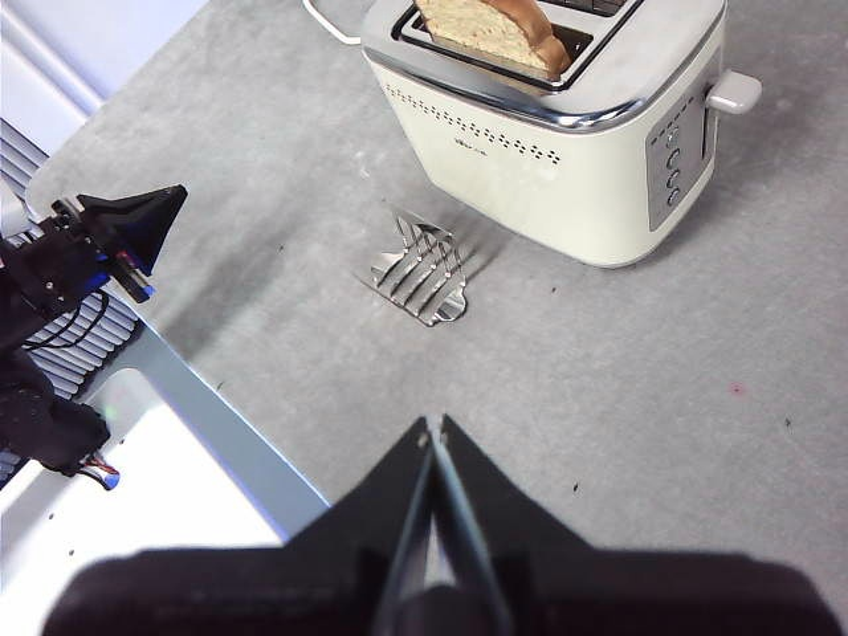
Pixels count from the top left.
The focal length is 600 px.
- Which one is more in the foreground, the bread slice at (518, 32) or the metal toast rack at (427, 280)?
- the bread slice
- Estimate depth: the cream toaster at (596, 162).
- 371 mm
